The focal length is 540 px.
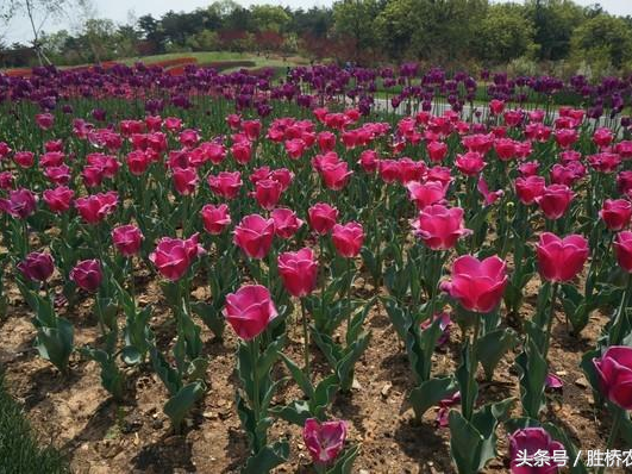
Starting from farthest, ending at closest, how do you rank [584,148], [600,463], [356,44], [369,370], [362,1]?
[362,1] > [356,44] > [584,148] > [369,370] > [600,463]

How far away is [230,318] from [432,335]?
3.99 ft

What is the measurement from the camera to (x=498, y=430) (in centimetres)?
282

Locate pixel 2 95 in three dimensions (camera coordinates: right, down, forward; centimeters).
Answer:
(-608, -274, 1042)

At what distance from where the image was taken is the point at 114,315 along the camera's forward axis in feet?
12.0

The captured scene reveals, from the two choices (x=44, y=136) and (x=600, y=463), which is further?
(x=44, y=136)

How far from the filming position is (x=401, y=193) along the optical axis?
554 cm

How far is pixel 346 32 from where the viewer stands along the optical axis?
180 feet

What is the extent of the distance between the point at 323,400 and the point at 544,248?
122 centimetres

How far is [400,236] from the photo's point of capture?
5010mm

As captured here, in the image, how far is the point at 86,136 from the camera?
712 centimetres

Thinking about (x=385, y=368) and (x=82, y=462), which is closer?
(x=82, y=462)

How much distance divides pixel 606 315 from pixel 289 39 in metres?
70.0

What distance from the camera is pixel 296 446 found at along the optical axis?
2.76 meters

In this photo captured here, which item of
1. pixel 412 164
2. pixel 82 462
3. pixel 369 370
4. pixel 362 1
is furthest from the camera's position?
pixel 362 1

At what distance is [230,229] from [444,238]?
2.58 meters

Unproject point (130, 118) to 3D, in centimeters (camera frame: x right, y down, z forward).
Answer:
(-397, -253, 1148)

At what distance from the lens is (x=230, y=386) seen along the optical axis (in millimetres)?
3242

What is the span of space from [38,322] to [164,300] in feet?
3.60

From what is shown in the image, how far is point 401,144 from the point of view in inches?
225

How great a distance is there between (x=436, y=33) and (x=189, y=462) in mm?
51417

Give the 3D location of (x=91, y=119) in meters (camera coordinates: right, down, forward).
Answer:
(-4.70, -2.45, 11.21)

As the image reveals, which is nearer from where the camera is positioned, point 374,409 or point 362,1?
point 374,409
